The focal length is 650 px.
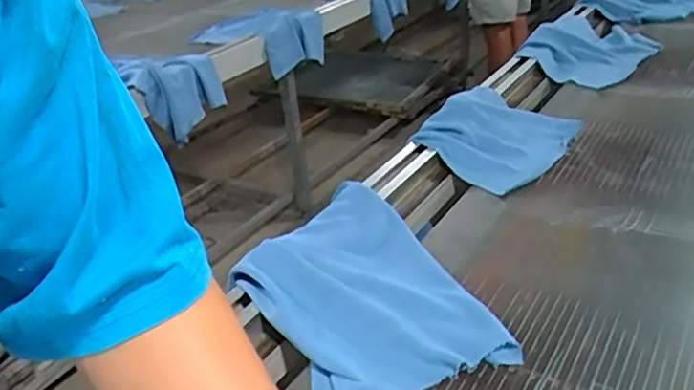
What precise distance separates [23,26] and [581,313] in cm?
56.8

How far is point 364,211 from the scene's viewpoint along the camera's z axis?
0.803m

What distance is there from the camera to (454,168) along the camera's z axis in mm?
966

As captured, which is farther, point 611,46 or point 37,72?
point 611,46

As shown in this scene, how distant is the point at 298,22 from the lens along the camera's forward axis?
71.13 inches

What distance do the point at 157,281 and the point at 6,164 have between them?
99 millimetres

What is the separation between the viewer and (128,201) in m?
0.339

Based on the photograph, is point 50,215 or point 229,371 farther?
point 229,371

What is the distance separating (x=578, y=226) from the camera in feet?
2.670

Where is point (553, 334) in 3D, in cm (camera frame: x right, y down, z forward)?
(20.0, 13.5, 63.0)

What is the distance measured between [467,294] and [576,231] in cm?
20.5

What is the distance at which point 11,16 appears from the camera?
262 millimetres

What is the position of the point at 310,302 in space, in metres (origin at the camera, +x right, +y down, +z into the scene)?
(-0.037, 0.108, 0.649)

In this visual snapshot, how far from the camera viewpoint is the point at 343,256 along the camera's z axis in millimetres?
725

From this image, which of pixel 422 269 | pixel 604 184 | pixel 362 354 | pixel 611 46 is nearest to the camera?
pixel 362 354

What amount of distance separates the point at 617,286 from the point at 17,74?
672 millimetres

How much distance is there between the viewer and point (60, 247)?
0.321m

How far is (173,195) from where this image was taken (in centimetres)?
35.4

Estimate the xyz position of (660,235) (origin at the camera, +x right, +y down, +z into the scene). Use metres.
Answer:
(0.385, 0.050, 0.798)

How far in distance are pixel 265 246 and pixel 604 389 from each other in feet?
1.190

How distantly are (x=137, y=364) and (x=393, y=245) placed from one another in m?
0.442

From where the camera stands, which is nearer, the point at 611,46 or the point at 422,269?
the point at 422,269

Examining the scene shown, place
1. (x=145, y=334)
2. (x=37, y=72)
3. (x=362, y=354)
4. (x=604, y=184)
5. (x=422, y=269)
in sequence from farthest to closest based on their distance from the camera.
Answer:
(x=604, y=184) > (x=422, y=269) > (x=362, y=354) > (x=145, y=334) > (x=37, y=72)
